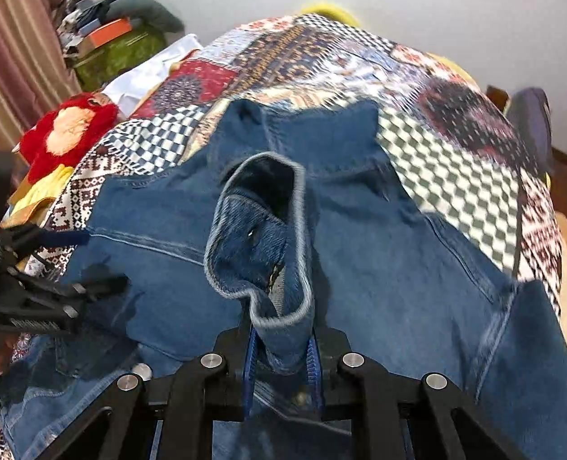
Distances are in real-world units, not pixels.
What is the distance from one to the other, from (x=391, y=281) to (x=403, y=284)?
1.1 centimetres

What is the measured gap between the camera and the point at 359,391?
2.50 inches

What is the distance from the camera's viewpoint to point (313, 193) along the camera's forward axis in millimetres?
254

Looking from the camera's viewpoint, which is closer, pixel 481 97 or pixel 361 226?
pixel 361 226

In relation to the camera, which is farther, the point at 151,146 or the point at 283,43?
the point at 283,43

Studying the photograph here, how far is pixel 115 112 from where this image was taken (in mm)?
565

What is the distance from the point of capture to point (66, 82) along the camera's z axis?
44.86 inches

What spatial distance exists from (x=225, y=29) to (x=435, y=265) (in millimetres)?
1652

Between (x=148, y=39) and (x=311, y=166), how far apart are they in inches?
66.42

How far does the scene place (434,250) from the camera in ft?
0.725

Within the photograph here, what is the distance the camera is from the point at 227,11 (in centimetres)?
116.1

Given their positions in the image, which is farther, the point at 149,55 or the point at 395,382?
the point at 149,55

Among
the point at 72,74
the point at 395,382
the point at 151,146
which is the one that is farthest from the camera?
the point at 72,74

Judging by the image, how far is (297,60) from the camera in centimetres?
47.7

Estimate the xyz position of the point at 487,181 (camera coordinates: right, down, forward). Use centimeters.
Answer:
(24.9, -6.0, 26.8)

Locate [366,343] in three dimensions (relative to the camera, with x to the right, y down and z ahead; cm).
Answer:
(6.3, 8.6, 19.0)

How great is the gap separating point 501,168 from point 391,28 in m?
1.164

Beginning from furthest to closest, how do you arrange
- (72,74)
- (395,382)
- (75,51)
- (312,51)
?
1. (72,74)
2. (75,51)
3. (312,51)
4. (395,382)

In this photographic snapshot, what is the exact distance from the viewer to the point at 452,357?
6.70 inches

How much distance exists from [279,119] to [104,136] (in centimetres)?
34.9

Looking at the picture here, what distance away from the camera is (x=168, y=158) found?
0.389m

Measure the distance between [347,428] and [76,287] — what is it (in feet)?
0.669

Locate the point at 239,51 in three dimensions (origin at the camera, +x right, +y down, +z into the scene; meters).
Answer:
(-0.097, -0.403, 0.527)
